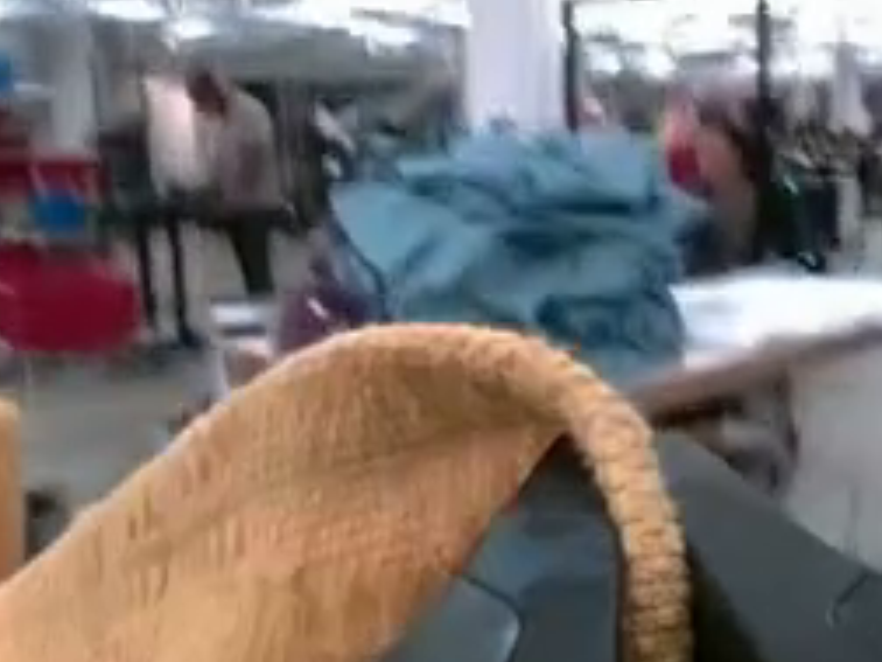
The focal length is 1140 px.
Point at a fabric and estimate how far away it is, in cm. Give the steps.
Position in the image: (512, 232)
Endpoints: (335, 218), (682, 263)
Apparent size = √((682 − 335)² + (263 − 218)²) = 350 px
Actual size ≈ 54.9 cm
Depth = focal length × actual size ÷ apparent size = 1140 × 54.9 ÷ 350 = 178.8 cm
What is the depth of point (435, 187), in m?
1.756
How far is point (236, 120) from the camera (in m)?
4.868
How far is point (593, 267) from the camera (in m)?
1.708
